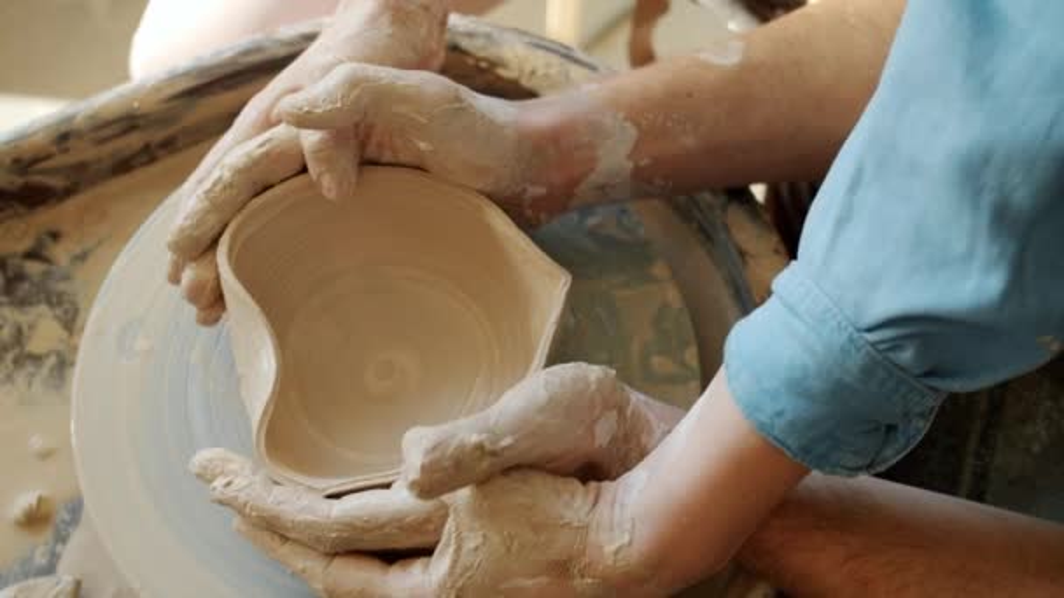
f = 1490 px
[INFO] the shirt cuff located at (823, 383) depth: 673 millimeters
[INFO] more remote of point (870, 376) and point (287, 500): point (287, 500)
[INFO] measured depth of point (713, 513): 752 millimeters
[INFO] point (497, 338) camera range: 914 millimeters
